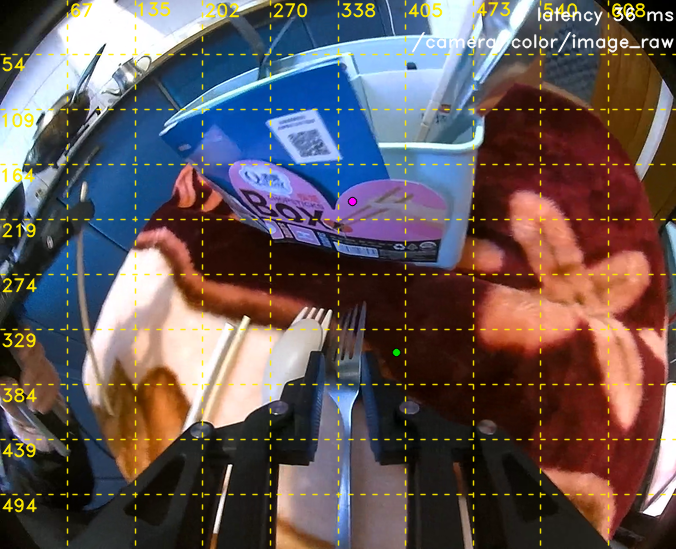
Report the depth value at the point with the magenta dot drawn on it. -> 4.1 inches
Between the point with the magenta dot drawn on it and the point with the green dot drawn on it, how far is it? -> 3.0 inches
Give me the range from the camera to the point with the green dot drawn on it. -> 5.1 inches
